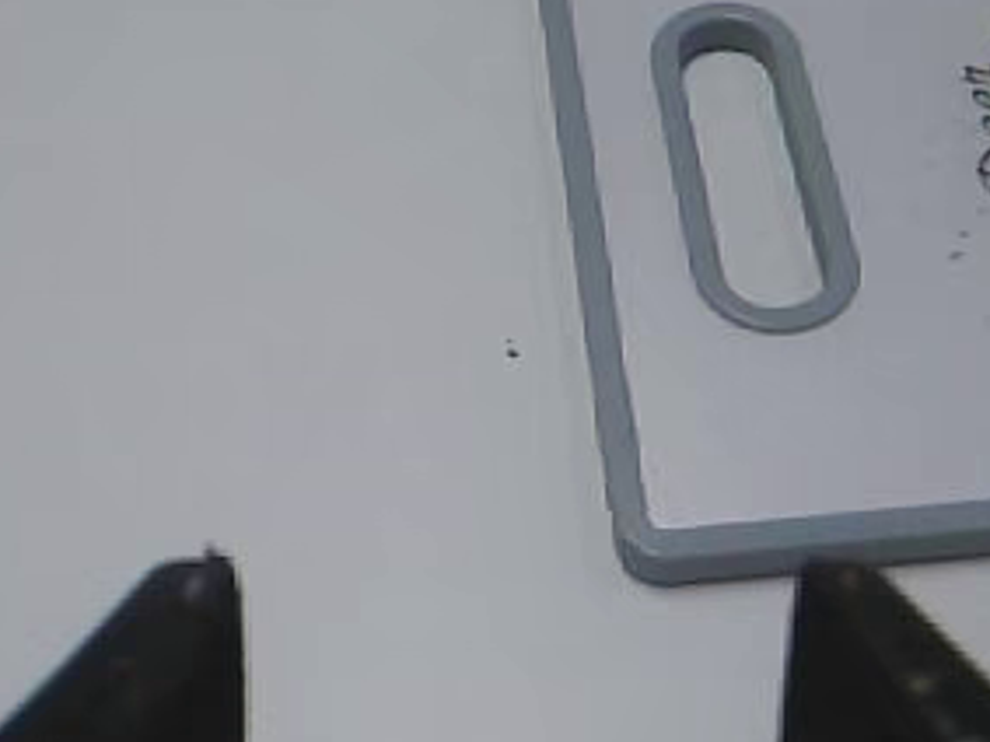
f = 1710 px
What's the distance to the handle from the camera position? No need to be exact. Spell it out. Four hundred sixty-eight millimetres.
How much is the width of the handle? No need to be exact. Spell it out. Forty millimetres.
